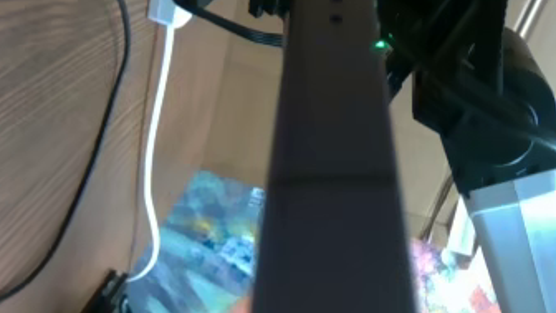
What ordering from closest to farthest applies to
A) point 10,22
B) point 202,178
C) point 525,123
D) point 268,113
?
point 525,123, point 10,22, point 268,113, point 202,178

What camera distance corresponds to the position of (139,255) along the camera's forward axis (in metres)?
0.698

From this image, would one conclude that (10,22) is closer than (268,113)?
Yes

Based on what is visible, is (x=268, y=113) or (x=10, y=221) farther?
(x=268, y=113)

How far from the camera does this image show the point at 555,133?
0.249 meters

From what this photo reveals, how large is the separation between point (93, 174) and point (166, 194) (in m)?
0.303

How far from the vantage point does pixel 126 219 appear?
615 millimetres

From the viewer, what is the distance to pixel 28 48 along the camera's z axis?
1.062 ft

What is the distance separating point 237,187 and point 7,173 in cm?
70.4

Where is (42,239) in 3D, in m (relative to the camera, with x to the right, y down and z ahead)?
(-0.170, 0.061, 0.411)

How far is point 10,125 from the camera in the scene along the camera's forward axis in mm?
328

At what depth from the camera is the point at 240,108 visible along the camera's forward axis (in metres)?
0.957

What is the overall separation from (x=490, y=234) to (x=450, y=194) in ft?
2.317

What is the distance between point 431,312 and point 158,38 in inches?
33.24

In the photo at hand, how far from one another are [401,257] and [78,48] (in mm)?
363

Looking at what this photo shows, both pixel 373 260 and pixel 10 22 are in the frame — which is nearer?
pixel 373 260

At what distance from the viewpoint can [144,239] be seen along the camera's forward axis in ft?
2.267

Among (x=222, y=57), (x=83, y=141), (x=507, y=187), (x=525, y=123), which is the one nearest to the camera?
(x=525, y=123)

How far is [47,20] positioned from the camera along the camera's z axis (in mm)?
335

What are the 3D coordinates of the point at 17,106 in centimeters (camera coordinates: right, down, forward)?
(-14.6, -2.7, 32.9)

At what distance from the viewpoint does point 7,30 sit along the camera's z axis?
0.985 ft

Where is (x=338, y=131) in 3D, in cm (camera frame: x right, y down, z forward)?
(0.9, -0.3, 7.8)

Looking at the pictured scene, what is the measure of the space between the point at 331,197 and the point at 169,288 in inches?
44.96
